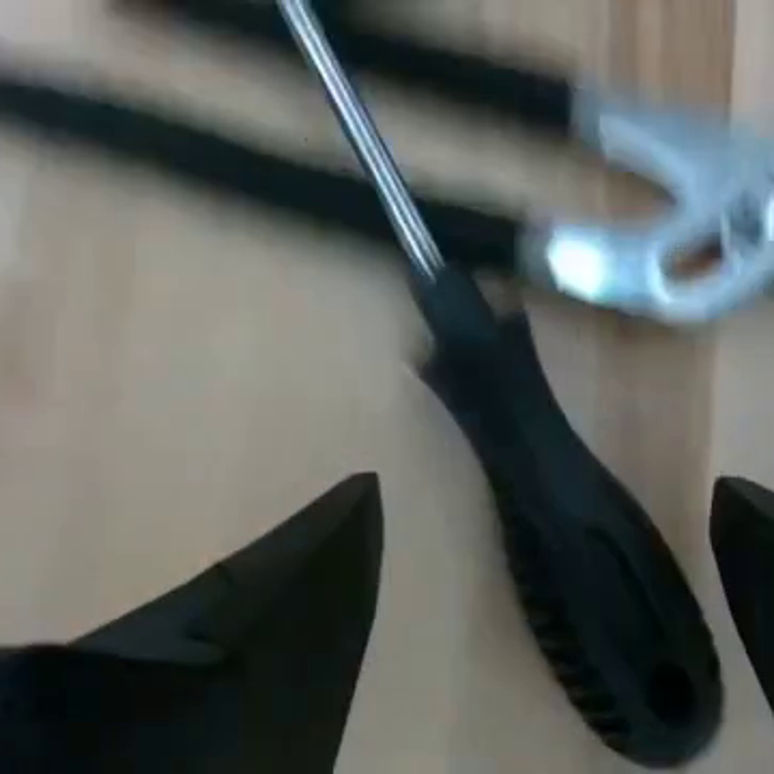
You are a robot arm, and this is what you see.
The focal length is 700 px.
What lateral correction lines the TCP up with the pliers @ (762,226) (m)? Right by 0.044 meters.
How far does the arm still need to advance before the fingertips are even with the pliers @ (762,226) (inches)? 1.8 inches.
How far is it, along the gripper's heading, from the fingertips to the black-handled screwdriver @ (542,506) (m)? 0.006 meters.
